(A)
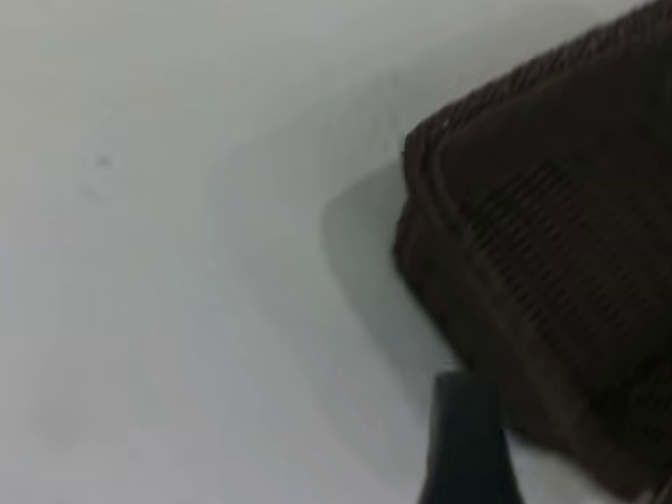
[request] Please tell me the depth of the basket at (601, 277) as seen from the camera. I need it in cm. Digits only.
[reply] 49.3
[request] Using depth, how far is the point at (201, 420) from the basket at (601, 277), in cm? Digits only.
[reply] 23.2
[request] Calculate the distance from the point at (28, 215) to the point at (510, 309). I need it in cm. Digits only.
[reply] 23.5
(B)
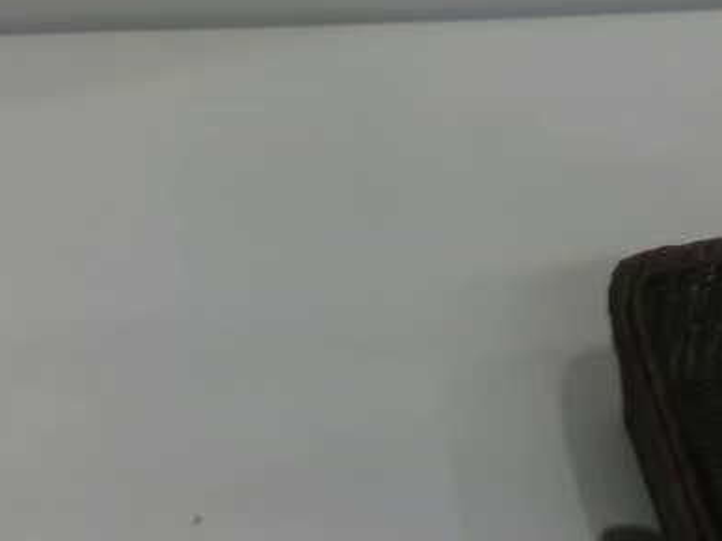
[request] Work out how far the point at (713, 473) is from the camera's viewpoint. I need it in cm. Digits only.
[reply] 58.0
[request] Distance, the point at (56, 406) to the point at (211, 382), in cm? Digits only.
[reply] 8.2
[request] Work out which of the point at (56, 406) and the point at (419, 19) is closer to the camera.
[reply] point at (56, 406)
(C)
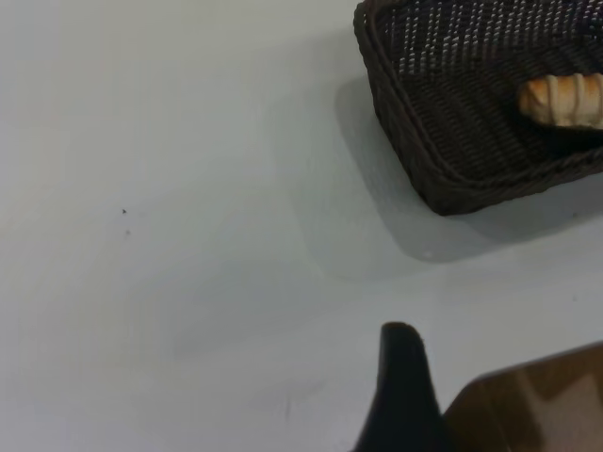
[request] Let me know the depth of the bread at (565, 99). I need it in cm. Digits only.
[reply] 44.7
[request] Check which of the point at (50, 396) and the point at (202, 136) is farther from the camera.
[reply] point at (202, 136)
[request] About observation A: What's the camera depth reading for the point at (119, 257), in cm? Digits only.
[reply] 43.8
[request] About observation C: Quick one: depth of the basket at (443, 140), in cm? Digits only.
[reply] 49.3
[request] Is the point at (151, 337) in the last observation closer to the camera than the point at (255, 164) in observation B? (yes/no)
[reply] Yes.
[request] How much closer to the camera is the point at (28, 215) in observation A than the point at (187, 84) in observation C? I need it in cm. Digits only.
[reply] 11.0
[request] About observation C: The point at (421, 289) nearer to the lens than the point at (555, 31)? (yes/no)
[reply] Yes.
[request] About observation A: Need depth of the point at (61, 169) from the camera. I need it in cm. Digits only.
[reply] 44.6
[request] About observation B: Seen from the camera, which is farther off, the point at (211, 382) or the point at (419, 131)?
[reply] point at (419, 131)
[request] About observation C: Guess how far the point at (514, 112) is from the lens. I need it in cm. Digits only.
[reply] 50.4
